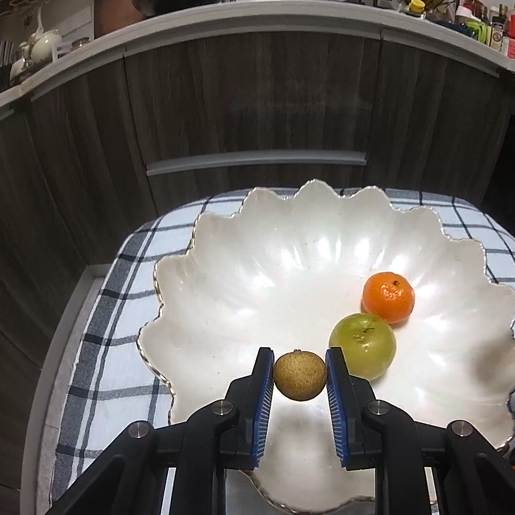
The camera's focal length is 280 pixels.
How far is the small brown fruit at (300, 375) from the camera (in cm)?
11.3
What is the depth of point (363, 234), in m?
0.281
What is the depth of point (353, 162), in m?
0.652
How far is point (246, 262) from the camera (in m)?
0.250
